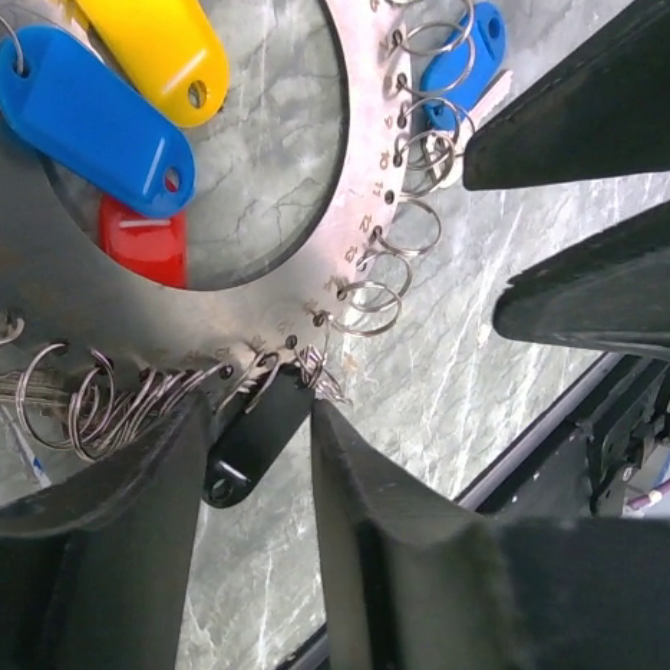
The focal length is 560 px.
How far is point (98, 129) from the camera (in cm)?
11.0
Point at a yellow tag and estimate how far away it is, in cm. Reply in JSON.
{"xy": [164, 43], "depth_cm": 11.7}
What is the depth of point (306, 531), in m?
0.200
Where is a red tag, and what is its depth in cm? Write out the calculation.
Pixel: (148, 246)
Edges: (99, 232), (185, 251)
Size in pixels = √((185 - 99)² + (251 - 232)²) = 88 px
True size ≈ 2.1 cm
Depth = focal length × true size / size in pixels = 560 × 2.1 / 88 = 13.4 cm
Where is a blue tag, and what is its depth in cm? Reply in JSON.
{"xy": [69, 108], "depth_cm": 10.5}
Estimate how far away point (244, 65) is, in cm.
13.9
